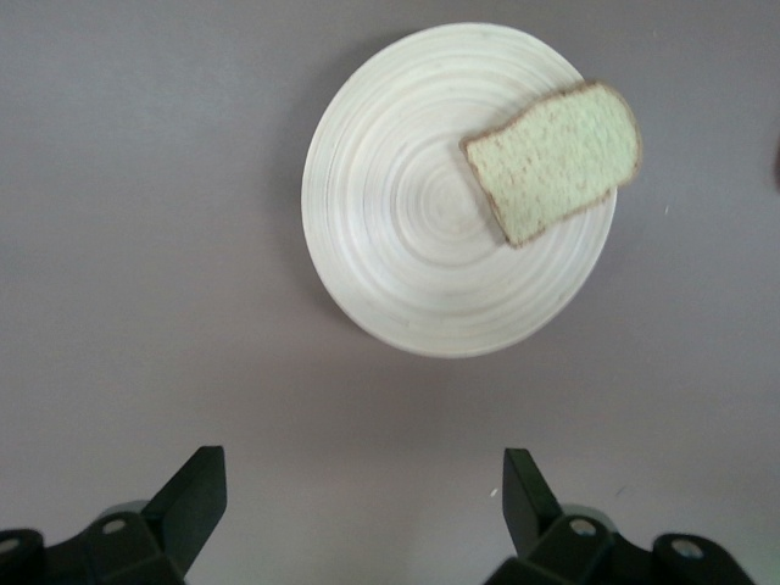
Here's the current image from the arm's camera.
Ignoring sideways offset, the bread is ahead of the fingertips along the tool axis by 291 mm.
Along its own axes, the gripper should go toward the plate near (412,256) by 28 mm right and 76 mm up.
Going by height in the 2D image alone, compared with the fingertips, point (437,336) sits higher.
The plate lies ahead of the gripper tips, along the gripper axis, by 320 mm.
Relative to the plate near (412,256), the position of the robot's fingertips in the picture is lower.
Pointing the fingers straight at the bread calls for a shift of 157 mm right and 162 mm up.
